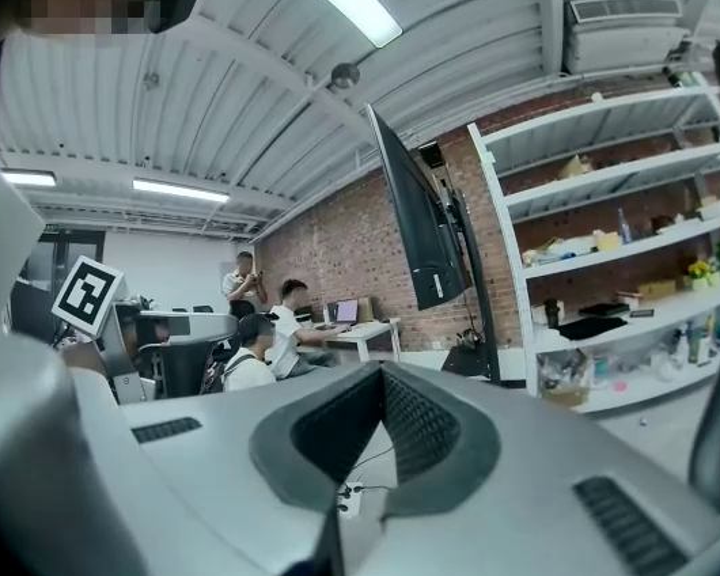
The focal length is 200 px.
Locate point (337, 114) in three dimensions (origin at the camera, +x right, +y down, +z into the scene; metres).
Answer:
(-0.249, -1.621, 1.545)

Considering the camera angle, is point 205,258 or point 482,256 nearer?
point 482,256

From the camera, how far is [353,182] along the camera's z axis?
2447mm

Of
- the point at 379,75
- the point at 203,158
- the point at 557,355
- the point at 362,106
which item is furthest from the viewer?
the point at 203,158

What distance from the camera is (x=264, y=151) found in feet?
6.875

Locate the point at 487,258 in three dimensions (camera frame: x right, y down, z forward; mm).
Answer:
(1094, -236, 1558)

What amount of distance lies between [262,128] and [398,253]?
6.561 feet

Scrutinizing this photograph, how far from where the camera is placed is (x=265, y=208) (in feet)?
11.843

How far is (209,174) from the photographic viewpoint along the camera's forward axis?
2227 millimetres

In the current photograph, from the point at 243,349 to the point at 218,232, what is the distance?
3.571 meters

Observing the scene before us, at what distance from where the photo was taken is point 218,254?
3903 mm

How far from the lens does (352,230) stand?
8.262 ft

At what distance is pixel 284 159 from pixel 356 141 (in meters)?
0.975

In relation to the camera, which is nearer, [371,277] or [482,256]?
[482,256]

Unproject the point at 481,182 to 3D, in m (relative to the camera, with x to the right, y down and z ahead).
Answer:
(1.081, -0.930, 1.492)

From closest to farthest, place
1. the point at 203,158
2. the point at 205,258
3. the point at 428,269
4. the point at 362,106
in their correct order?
the point at 428,269
the point at 362,106
the point at 203,158
the point at 205,258

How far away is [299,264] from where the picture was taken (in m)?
3.299

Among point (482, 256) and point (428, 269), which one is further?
point (482, 256)

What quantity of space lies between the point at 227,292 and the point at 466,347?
240.2 centimetres

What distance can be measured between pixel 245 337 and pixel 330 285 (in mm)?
1746

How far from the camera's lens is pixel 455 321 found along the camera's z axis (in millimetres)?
1790

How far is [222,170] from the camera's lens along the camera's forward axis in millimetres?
2220

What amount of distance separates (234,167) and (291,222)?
133.5cm
